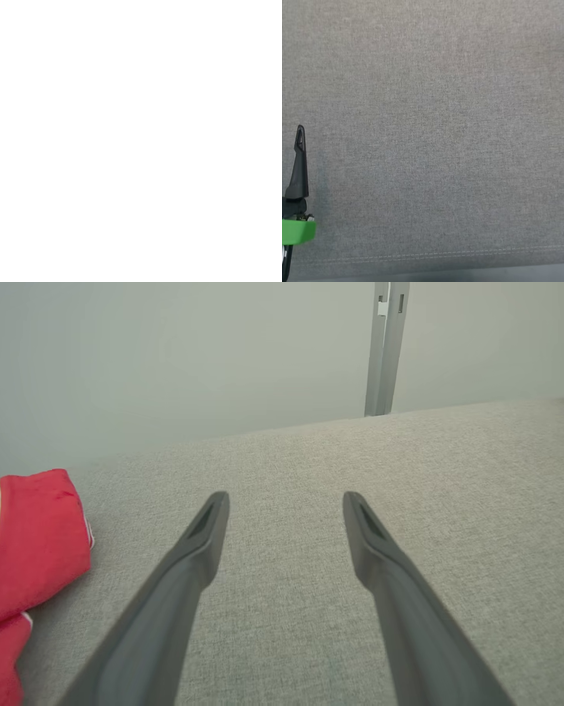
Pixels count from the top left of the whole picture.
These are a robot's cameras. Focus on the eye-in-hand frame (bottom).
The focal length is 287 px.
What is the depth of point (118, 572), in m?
0.207
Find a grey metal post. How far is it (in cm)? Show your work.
Pixel: (384, 347)
Opposite edges: (370, 347), (400, 350)
Size in the image = sqrt((400 - 370)^2 + (350 - 347)^2) = 30 px
Real size ≈ 7.0 cm
Depth = focal length * real size / size in the image = 287 * 7.0 / 30 = 67.0 cm
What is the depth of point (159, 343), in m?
0.574
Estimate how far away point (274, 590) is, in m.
0.182
